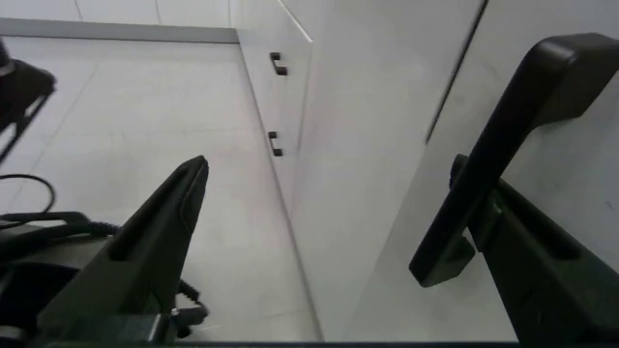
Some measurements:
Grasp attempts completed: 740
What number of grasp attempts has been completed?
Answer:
740 grasp attempts.
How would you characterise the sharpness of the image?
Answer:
Somewhat soft and slightly blurred.
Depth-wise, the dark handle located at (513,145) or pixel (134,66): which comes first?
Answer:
the dark handle located at (513,145)
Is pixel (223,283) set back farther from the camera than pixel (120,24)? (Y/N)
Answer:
N
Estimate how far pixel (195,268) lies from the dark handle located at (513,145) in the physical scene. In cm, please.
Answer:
approximately 79.9 cm
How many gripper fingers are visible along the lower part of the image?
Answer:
There are two gripper fingers visible.
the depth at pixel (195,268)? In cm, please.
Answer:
approximately 78.1 cm
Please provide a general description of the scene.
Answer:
The view looks along a row of white cabinet fronts fitted with dark handles, beside a pale floor. Two dark gripper fingers extend into the view from the lower edge, with one of them beside a large handle in the foreground. Dark cables and equipment are visible at the left.
